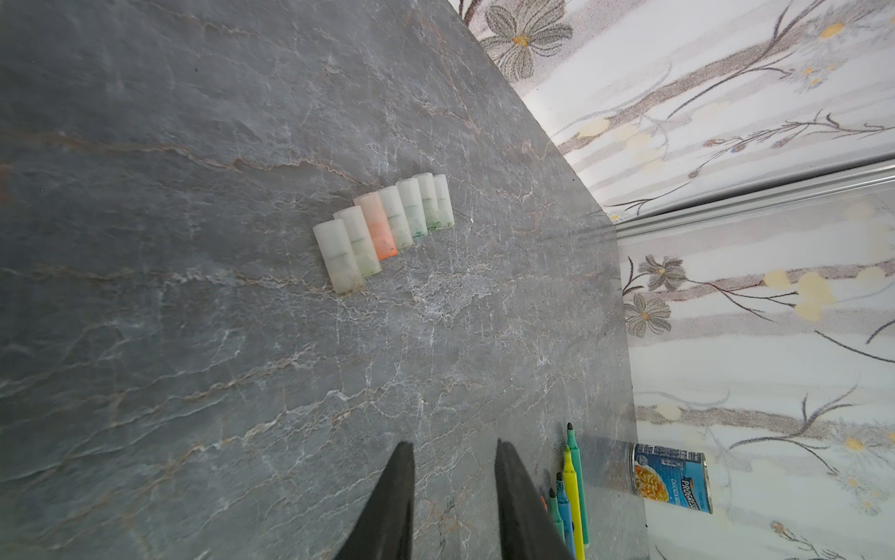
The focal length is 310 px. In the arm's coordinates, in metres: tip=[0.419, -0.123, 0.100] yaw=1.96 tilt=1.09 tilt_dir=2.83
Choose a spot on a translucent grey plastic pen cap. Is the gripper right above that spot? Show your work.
Translucent grey plastic pen cap: at (331, 234)
Where the gripper would land: (308, 428)
Gap right in the image ≈ -0.008 m, after correcting for the viewing angle (in raw pixels, the point is right of the landing spot)
Gap up in the image ≈ 0.085 m
Image right, in the arm's axes = (cos(yaw), sin(yaw)) = (cos(1.96), sin(1.96)) = (-0.379, 0.925)
Image up, in the arm's axes = (-sin(yaw), cos(yaw)) = (-0.925, -0.379)
Move = gap right × image right + gap up × image up = -0.008 × (-0.379, 0.925) + 0.085 × (-0.925, -0.379) = (-0.076, -0.040) m
Goal = tip + move = (0.419, -0.123) + (-0.076, -0.040) = (0.343, -0.163) m
Length of the move = √((-0.076)² + (-0.040)²) = 0.086 m
Lined up (within 0.02 m)? 0.086 ≥ 0.02, so no
